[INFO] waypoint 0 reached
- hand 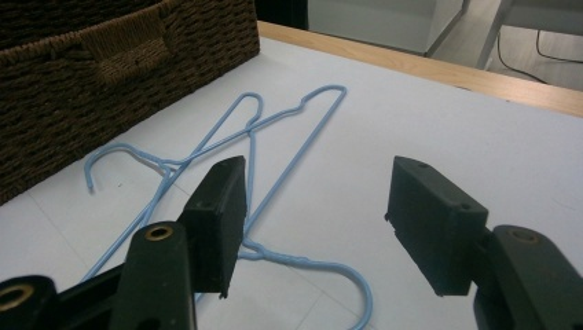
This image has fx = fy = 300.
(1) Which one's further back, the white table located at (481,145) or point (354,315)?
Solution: white table located at (481,145)
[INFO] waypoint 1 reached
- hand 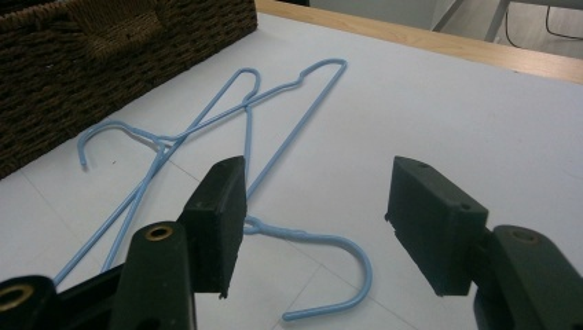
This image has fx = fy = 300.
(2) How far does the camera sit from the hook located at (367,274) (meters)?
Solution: 0.185
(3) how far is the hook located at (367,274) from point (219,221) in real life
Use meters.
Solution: 0.141
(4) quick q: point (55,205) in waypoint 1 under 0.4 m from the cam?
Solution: Yes
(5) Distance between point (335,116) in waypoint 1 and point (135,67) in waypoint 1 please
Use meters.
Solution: 0.227
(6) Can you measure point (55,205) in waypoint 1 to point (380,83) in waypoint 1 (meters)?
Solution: 0.327
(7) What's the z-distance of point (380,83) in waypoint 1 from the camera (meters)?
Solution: 0.324
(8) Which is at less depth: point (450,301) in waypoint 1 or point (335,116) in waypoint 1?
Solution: point (450,301) in waypoint 1
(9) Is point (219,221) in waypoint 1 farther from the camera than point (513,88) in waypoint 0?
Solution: No
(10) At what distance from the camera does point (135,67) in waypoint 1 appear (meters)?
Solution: 0.331
